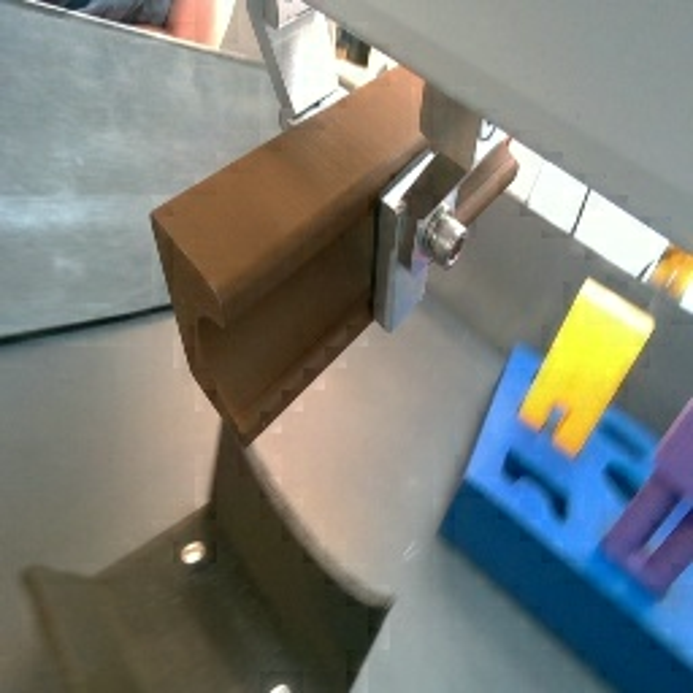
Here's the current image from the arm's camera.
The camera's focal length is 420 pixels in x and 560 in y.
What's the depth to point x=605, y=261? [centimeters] About 49.5 centimeters from the camera.
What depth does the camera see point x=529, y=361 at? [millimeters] Roughly 466 millimeters.
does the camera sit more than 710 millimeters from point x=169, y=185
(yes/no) No
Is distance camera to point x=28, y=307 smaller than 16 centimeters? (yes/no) No
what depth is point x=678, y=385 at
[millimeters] Point x=678, y=385 sits about 458 millimeters away.
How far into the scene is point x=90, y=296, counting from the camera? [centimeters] The camera is 34.3 centimeters from point x=90, y=296.
